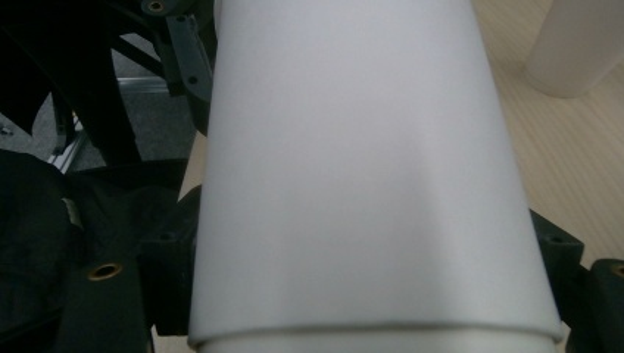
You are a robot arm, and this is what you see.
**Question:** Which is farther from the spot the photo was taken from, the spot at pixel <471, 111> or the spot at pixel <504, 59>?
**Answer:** spot at pixel <504, 59>

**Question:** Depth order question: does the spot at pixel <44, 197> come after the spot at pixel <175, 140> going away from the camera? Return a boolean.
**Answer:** false

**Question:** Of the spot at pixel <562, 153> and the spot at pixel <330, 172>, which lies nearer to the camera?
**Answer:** spot at pixel <330, 172>

